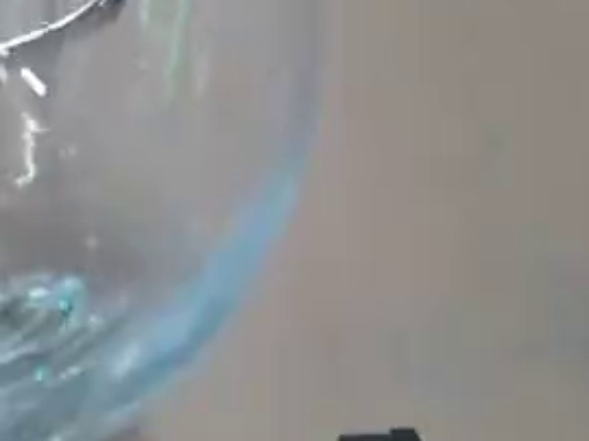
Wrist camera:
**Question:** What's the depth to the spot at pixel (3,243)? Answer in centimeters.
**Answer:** Approx. 23.4cm.

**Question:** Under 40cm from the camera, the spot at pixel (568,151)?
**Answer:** Yep.

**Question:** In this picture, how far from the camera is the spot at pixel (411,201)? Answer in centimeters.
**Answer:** Approx. 26.5cm.

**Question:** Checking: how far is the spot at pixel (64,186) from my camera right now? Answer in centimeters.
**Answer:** Approx. 25.0cm.

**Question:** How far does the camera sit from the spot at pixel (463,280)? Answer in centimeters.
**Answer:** Approx. 24.5cm.

